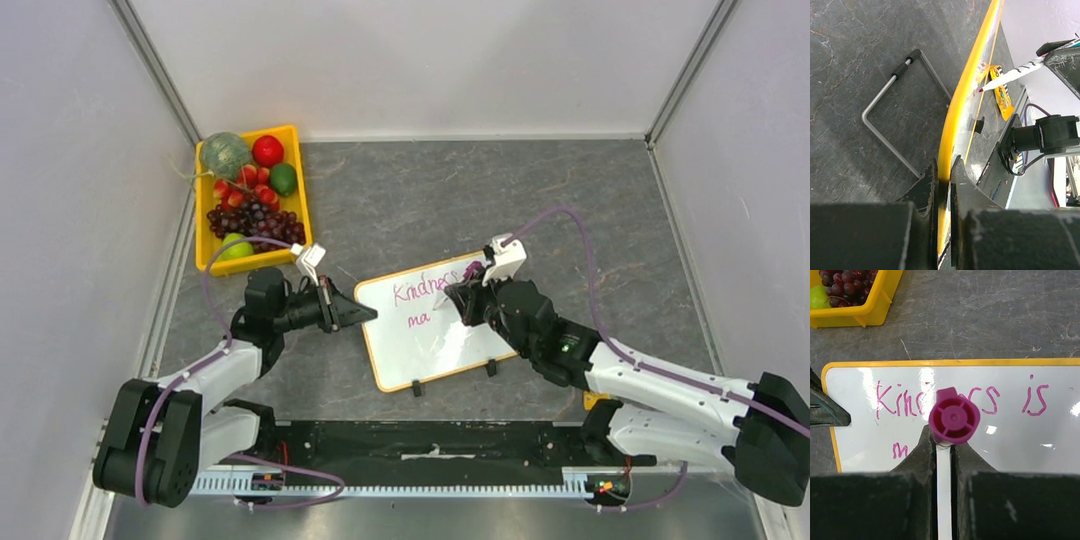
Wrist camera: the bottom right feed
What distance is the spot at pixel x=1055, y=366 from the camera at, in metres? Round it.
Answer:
0.16 m
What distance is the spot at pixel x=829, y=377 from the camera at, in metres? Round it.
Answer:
0.24 m
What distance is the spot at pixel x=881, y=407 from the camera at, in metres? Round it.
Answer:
0.23 m
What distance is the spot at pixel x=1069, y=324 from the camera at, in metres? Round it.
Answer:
0.32 m
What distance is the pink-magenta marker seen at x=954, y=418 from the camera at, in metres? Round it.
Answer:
0.07 m
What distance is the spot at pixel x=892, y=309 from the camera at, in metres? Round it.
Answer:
0.46 m
